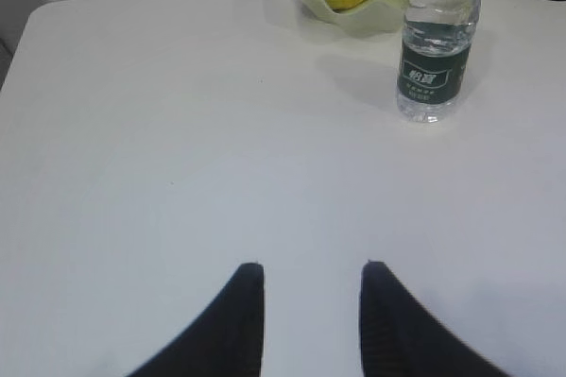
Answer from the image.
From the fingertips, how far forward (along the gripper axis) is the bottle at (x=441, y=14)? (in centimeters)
28.9cm
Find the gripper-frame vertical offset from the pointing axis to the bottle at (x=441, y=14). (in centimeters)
6.1cm up
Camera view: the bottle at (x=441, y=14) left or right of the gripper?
Right
